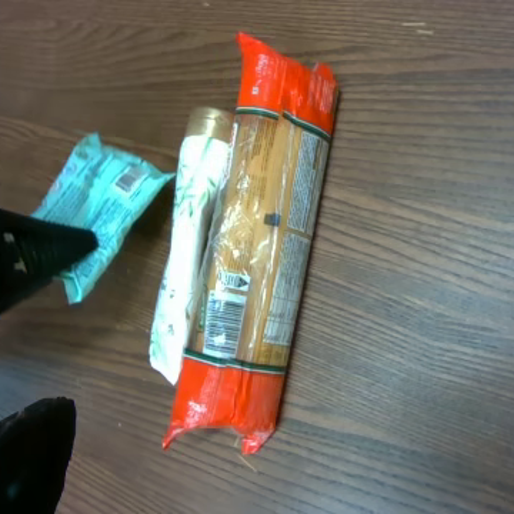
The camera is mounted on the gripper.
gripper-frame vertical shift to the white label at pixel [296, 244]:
Down by 66 mm.
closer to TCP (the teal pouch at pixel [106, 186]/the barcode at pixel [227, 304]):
The barcode.
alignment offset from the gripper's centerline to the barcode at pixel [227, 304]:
Left by 47 mm, down by 94 mm.
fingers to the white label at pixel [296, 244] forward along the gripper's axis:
247 mm.
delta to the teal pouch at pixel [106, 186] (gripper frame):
Left by 158 mm, down by 36 mm, forward by 300 mm.
